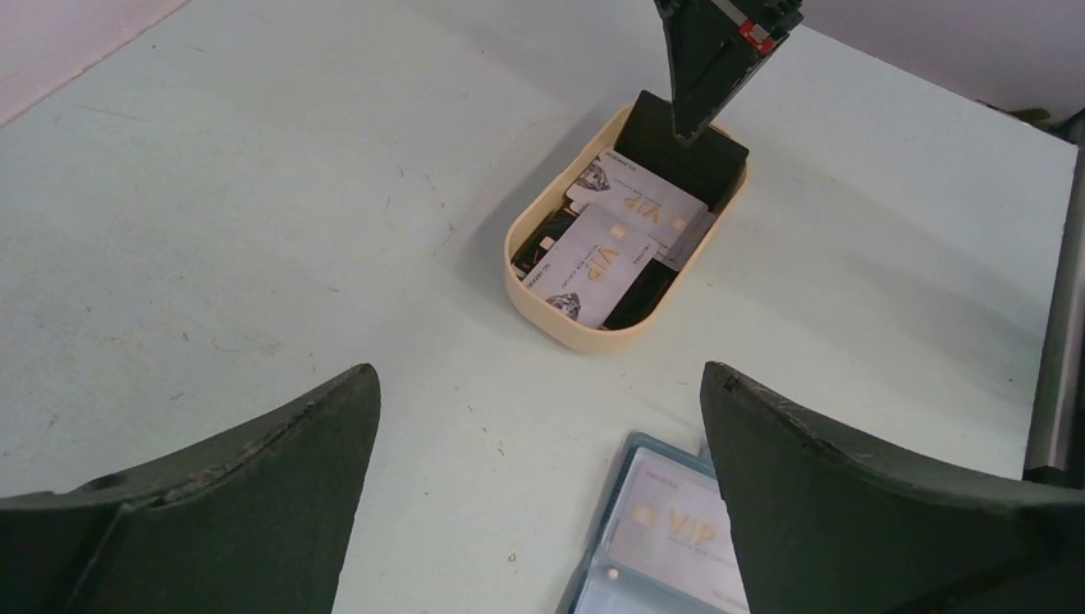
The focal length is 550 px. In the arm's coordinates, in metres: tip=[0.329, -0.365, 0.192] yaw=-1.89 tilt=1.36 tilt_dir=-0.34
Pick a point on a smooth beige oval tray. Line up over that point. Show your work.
Smooth beige oval tray: pixel (593, 342)
Spot straight below the gripper: (517, 488)
Offset right in the image ≈ 0.041 m
Offset up in the image ≈ 0.077 m
Image right, in the arm's axes = (cos(yaw), sin(yaw)) = (cos(-1.89), sin(-1.89)) = (-0.314, -0.949)
Image up, in the arm's axes = (-sin(yaw), cos(yaw)) = (0.949, -0.314)
Move = offset right * image right + offset up * image up = 0.041 * (-0.314, -0.949) + 0.077 * (0.949, -0.314) = (0.060, -0.063) m
Goal = tip + move = (0.329, -0.365) + (0.060, -0.063) = (0.389, -0.428) m
Distance to move = sqrt(0.060^2 + (-0.063)^2) = 0.087 m
Lined up before moving (within 0.02 m)? 0.087 >= 0.02, so no
